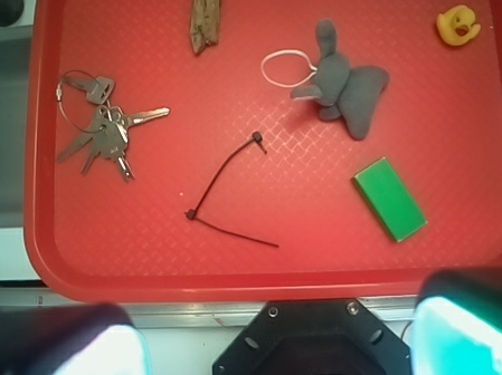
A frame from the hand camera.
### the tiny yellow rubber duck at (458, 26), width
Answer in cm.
Probably around 3.3 cm.

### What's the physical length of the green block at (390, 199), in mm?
Roughly 63 mm at its longest.

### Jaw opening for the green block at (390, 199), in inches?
1.3 in, roughly.

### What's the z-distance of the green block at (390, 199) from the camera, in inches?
11.3 in, roughly.

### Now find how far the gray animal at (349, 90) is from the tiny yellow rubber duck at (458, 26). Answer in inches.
It comes to 4.8 in.

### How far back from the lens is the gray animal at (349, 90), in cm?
27.3 cm.

